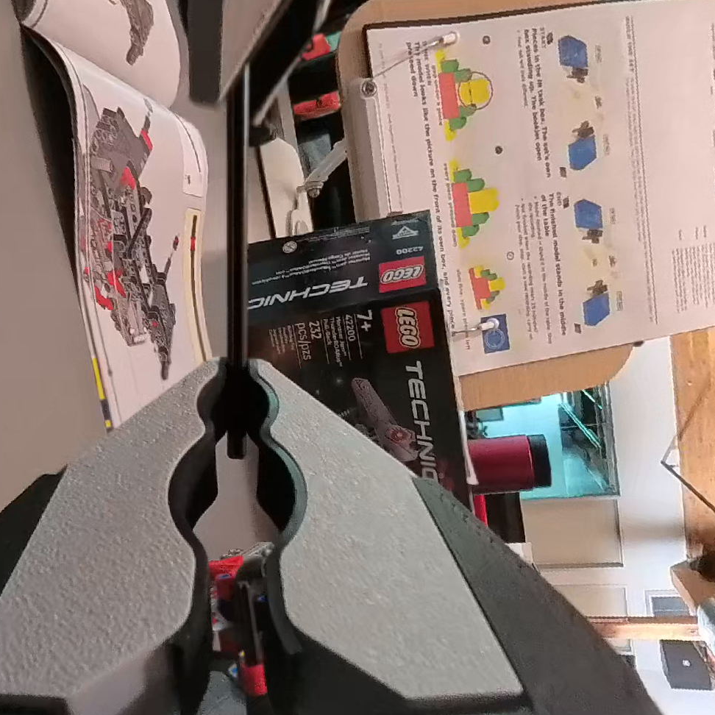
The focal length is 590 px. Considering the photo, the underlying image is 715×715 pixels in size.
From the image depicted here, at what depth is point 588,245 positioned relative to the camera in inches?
22.70

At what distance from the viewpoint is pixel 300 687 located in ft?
0.226

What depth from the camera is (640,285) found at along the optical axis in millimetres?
595

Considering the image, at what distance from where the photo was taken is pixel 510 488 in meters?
0.653

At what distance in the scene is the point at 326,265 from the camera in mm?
438

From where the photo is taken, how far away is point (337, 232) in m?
0.463

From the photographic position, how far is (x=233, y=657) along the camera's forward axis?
0.616ft

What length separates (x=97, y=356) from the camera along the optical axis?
0.243m

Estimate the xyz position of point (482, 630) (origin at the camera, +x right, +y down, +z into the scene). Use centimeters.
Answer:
(1.4, 3.3, 7.2)

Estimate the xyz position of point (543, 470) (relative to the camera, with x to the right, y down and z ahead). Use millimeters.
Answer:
(180, 123, 648)

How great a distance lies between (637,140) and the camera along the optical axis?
0.592 metres
